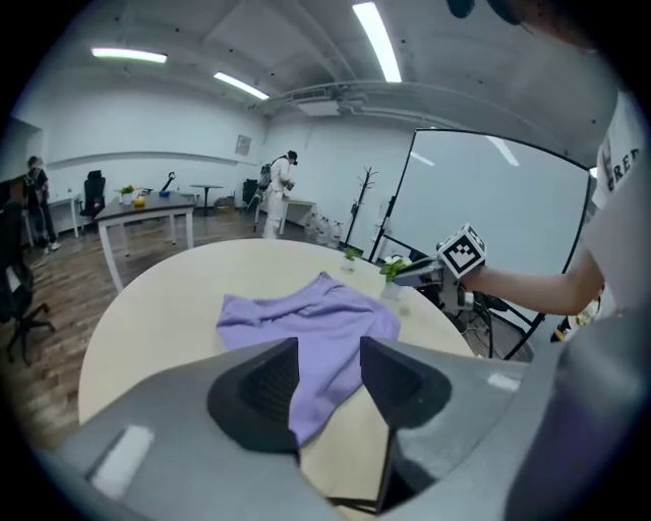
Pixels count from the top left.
i need the depth for the surface at [328, 321]
(Unit: feet) Format: JSON
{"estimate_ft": 1.1}

i need the depth for the surface at [371, 190]
(Unit: feet) Format: JSON
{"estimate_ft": 9.3}

i need the depth for the surface at [323, 230]
(Unit: feet) Format: JSON
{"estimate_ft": 10.7}

i need the depth for the surface at [315, 230]
(Unit: feet) Format: JSON
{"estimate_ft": 11.5}

i need the depth for the surface at [210, 224]
(Unit: feet) Format: JSON
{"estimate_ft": 8.8}

i need the depth for the surface at [341, 378]
(Unit: feet) Format: JSON
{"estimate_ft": 0.7}

